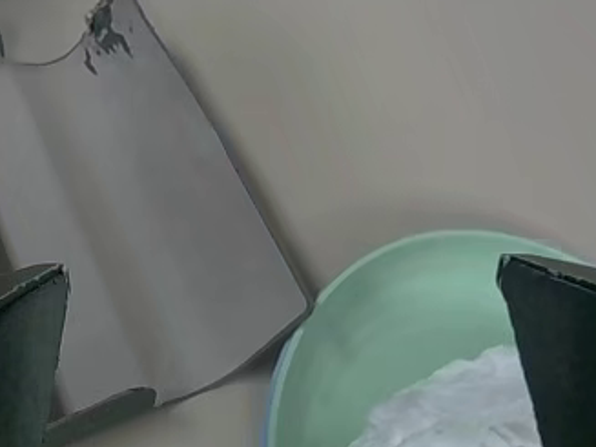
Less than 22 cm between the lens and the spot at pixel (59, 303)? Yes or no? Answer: yes
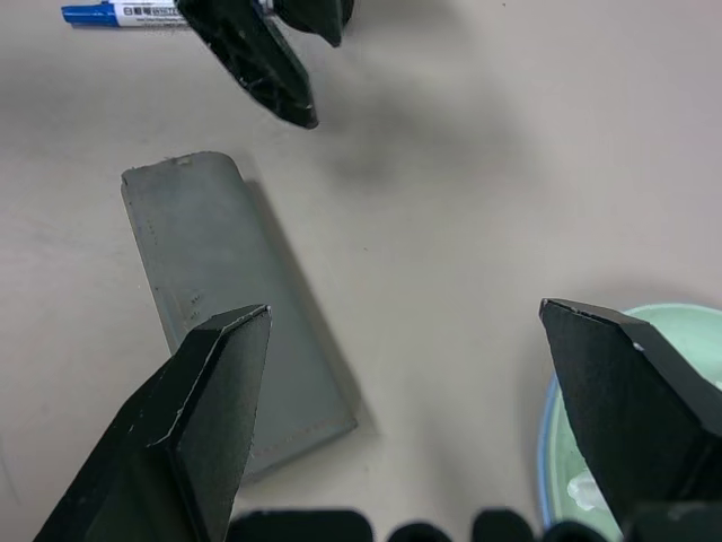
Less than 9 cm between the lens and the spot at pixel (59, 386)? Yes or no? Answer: no
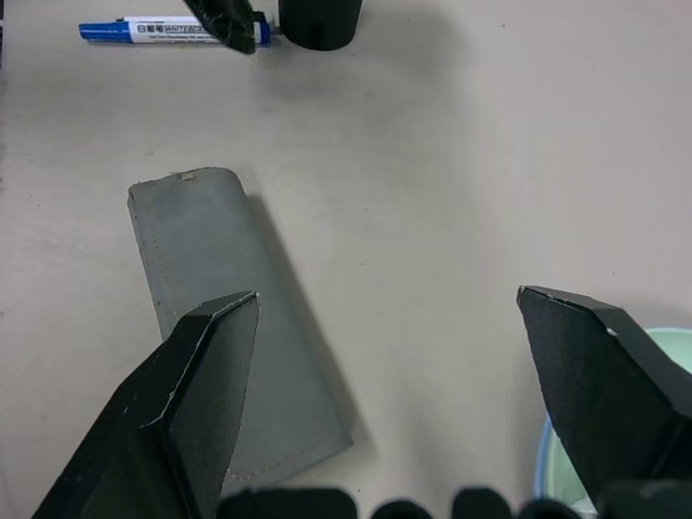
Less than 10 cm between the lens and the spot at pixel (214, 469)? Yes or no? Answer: yes
